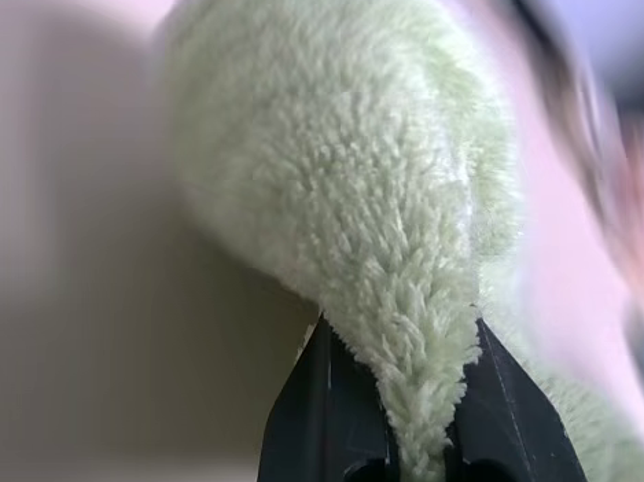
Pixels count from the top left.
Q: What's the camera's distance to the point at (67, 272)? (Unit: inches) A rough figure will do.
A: 4 inches
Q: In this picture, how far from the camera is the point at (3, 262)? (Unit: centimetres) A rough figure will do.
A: 11 centimetres
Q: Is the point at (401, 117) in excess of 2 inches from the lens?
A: Yes
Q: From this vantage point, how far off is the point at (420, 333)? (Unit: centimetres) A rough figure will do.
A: 6 centimetres
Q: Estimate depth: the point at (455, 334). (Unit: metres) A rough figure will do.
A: 0.06 metres
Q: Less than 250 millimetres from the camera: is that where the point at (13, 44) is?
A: Yes
